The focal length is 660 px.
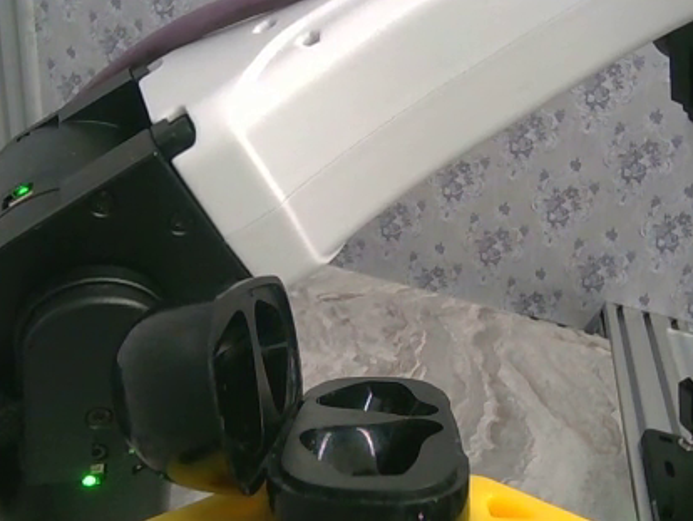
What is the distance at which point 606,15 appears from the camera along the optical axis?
0.566 feet

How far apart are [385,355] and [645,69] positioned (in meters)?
0.37

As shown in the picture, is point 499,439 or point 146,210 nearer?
point 146,210

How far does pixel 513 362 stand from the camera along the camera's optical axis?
602 mm

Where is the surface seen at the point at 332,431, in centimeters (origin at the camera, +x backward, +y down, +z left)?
(-7.2, 1.9, 0.2)

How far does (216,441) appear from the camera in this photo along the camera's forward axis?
60 mm

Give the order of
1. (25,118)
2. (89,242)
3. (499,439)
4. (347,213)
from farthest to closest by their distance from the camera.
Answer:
(25,118) > (499,439) > (347,213) > (89,242)

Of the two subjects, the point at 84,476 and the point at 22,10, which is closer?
the point at 84,476

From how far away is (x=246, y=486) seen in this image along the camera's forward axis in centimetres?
6.6

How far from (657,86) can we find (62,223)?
61.8 centimetres

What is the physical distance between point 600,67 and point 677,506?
0.38m

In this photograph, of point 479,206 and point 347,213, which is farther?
point 479,206

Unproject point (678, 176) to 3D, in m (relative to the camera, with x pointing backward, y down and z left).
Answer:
(-0.652, -0.084, -0.334)

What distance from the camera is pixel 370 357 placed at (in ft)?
1.89

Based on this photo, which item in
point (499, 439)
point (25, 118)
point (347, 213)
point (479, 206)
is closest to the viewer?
point (347, 213)

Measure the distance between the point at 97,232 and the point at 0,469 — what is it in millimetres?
92

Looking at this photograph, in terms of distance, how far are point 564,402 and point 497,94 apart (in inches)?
17.62

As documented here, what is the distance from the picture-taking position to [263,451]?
7.0 centimetres

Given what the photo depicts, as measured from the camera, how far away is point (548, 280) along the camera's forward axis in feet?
2.42

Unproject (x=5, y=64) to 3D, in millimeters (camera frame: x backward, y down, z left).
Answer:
(-770, -228, 397)

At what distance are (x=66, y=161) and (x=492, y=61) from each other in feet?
0.36

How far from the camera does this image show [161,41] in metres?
0.19

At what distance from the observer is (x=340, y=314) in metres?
0.63
